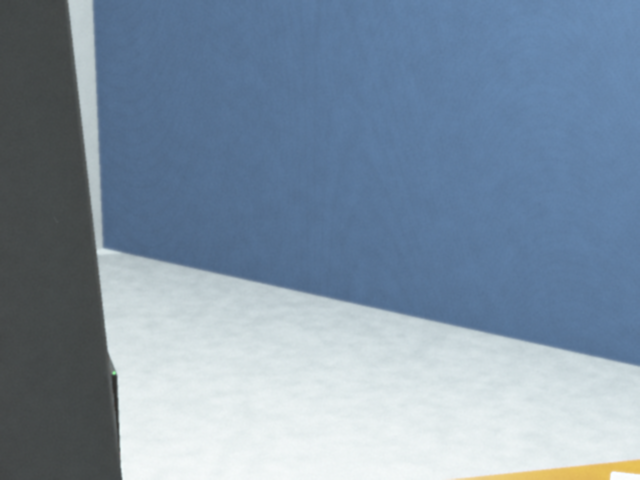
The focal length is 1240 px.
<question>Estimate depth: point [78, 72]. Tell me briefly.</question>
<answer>Its depth is about 513 cm.</answer>
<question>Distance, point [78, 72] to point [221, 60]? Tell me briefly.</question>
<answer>It's about 72 cm.</answer>
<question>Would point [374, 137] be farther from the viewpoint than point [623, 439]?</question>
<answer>yes</answer>
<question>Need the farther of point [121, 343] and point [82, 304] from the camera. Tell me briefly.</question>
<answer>I think point [121, 343].</answer>
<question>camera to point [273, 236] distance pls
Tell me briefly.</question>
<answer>About 478 cm from the camera.</answer>
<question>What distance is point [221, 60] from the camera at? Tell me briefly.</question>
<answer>I'd estimate 477 cm.</answer>
